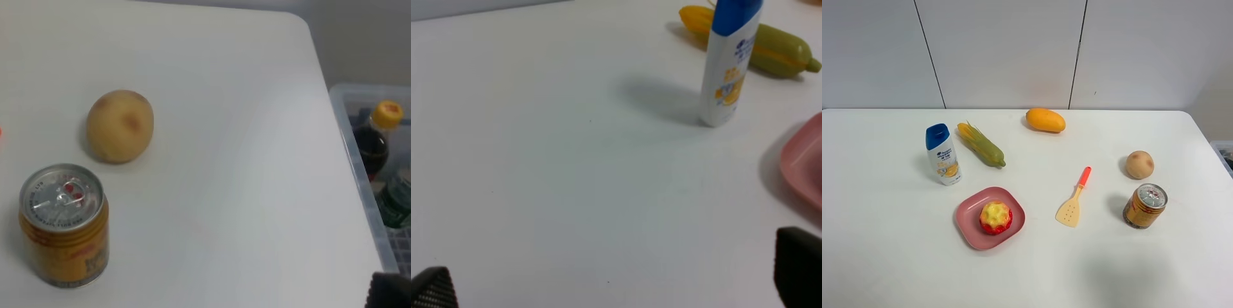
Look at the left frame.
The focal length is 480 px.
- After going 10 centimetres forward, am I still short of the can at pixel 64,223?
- Yes
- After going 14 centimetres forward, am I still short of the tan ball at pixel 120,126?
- Yes
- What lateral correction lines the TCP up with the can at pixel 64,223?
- 64 millimetres to the left
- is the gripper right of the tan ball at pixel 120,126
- Yes
